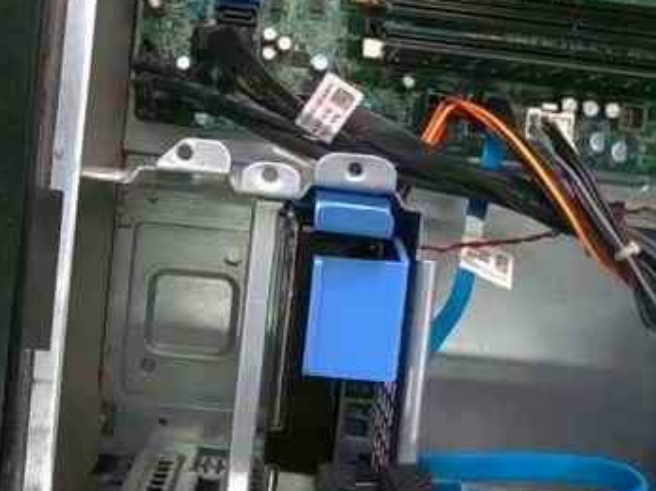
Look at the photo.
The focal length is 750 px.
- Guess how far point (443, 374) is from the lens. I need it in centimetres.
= 33.0
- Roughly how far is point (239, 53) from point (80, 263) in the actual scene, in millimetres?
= 88
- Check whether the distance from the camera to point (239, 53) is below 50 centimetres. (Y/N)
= Y.
